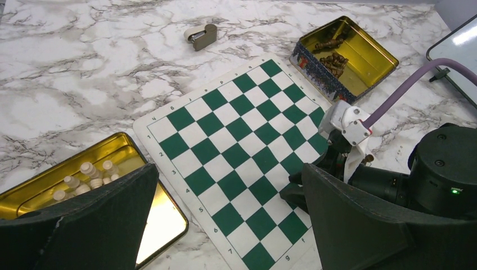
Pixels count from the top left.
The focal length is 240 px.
Question: How far into the scene is the board at 230,138, counting from the camera?
A: 26.6 cm
B: 43.0 cm
C: 16.4 cm
Answer: B: 43.0 cm

Question: Give your best guess for how wide the gold tin at 372,64 is.
A: 18.3 cm
B: 40.1 cm
Answer: A: 18.3 cm

Question: Let me know the depth of the gold tin at 372,64.
A: 13.1 cm
B: 116.5 cm
C: 27.2 cm
D: 56.3 cm
Answer: D: 56.3 cm

